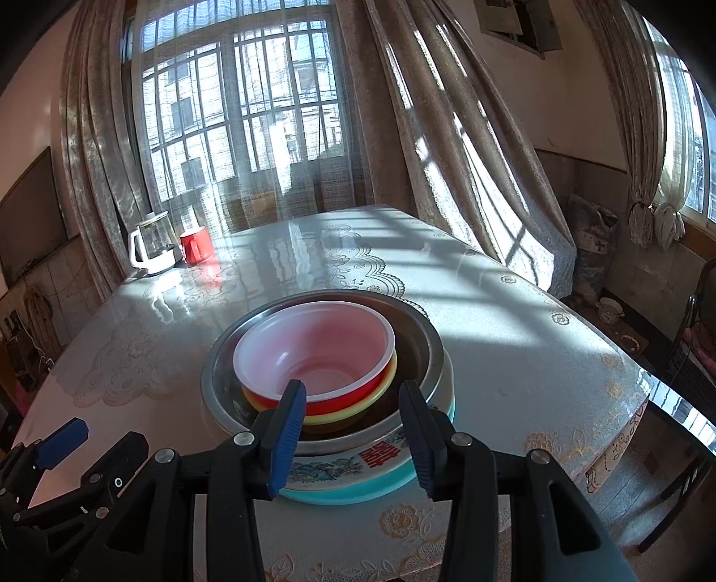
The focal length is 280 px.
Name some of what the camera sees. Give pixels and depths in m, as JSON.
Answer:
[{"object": "steel bowl", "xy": [421, 345], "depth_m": 0.196}, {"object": "red plastic bowl", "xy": [313, 358], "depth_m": 0.242}]

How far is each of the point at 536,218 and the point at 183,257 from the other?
1446mm

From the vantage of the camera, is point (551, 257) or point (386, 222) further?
point (551, 257)

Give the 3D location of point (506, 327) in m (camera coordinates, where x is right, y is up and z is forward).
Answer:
(0.189, -0.019, 0.299)

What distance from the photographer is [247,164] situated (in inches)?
42.19

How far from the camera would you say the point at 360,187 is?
1.134 meters

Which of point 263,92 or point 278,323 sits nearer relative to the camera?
point 278,323

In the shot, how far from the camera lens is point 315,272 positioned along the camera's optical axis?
0.494 meters

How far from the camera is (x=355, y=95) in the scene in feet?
2.712

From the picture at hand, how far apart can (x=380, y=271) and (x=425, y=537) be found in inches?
15.68

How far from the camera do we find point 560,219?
1.013 metres

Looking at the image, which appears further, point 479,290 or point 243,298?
point 243,298

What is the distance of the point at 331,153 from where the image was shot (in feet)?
3.503

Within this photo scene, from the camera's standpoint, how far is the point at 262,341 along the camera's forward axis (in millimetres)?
214

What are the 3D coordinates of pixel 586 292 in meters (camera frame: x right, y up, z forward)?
(1.563, 0.134, 1.337)

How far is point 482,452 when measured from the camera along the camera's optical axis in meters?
0.068

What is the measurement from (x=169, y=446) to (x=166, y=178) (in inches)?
51.13

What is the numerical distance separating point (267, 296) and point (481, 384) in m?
0.346
